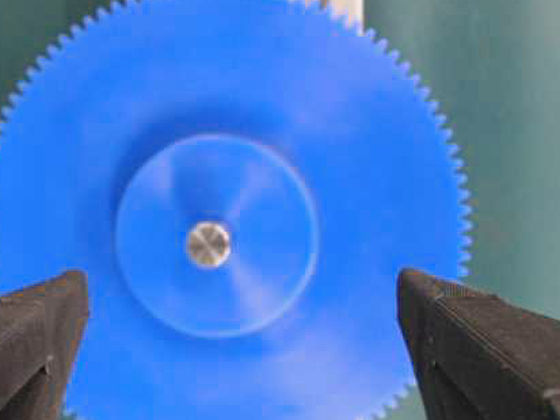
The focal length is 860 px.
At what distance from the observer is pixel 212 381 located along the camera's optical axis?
0.859ft

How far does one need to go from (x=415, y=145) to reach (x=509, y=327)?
137 millimetres

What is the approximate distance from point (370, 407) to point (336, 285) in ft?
0.130

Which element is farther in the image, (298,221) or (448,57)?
(448,57)

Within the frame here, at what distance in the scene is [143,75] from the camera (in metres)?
0.256

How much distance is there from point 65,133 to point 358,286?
9.9 cm

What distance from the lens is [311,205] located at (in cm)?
25.2

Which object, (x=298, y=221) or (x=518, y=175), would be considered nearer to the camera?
(x=298, y=221)

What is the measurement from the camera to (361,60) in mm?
254

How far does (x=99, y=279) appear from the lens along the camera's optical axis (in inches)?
10.20

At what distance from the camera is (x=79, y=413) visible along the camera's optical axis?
10.43 inches

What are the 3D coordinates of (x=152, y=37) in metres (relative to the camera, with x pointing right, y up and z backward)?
(-0.037, 0.051, -0.256)

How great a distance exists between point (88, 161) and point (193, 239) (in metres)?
0.046

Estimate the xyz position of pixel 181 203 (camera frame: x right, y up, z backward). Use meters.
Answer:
(-0.029, 0.002, -0.250)

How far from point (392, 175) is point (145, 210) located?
7.3 centimetres

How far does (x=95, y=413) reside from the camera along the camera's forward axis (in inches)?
10.40

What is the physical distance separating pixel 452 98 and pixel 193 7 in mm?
104

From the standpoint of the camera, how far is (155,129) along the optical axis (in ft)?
0.841

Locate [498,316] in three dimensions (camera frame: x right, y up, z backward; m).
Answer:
(0.033, -0.016, -0.129)

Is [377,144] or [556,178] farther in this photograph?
[556,178]

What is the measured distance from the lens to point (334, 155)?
25.5 centimetres
